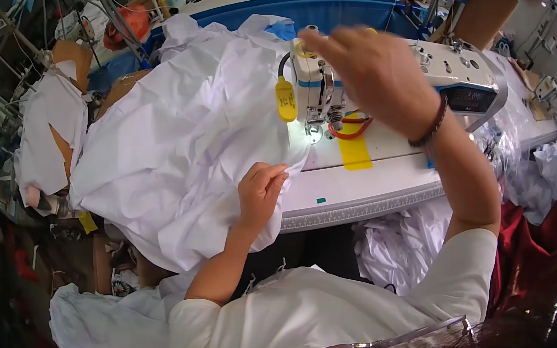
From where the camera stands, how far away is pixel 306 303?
26.0 centimetres

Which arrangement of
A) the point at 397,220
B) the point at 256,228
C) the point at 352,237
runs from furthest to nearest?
the point at 352,237
the point at 397,220
the point at 256,228

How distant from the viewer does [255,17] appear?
2.003 ft

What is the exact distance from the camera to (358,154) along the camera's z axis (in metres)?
0.44

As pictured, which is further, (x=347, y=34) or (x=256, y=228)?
(x=256, y=228)

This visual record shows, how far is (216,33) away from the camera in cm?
59.6

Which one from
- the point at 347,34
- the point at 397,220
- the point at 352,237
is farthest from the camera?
the point at 352,237

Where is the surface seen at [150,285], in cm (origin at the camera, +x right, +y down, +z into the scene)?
(-43.1, 38.1, 55.5)

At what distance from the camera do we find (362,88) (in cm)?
14.3

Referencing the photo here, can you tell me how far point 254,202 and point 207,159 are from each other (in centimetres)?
18.8

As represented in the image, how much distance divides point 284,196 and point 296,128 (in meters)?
0.15

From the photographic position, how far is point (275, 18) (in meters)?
0.64

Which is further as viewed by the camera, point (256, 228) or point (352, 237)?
point (352, 237)

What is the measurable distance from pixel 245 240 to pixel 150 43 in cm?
96.4

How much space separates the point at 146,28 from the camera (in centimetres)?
70.7

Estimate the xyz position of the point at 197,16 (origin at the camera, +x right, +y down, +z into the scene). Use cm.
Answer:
(-35.9, -68.4, 69.9)

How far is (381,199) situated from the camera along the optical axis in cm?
41.4

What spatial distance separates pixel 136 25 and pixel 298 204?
3.379 ft

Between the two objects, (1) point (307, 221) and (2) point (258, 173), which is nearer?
(2) point (258, 173)

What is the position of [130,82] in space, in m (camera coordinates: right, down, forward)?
(-0.583, -0.348, 0.632)

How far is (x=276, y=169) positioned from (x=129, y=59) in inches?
41.21

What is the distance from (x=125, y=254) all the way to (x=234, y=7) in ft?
3.67

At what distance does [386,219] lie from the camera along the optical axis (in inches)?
25.59
